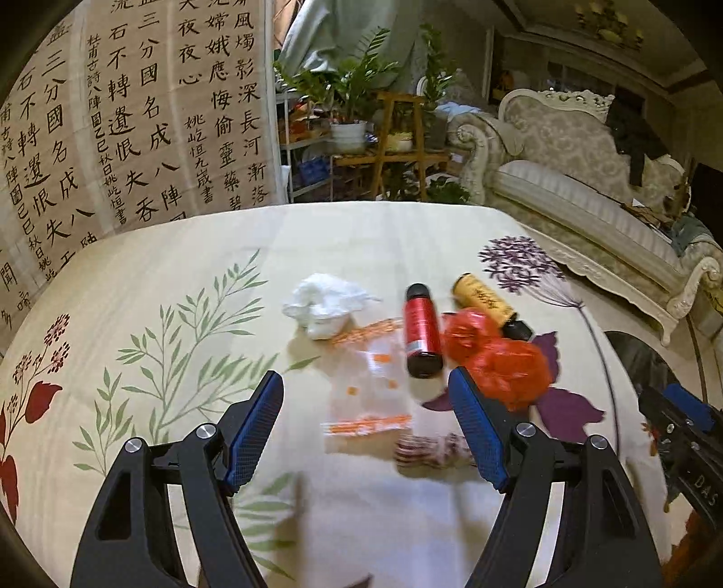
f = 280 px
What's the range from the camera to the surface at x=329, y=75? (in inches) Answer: 35.3
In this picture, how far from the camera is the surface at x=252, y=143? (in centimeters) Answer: 76.9
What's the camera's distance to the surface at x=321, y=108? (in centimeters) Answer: 96.1
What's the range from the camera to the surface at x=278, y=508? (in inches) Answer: 4.2
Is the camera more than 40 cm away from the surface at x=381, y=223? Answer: no
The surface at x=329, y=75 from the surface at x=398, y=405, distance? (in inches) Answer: 51.1
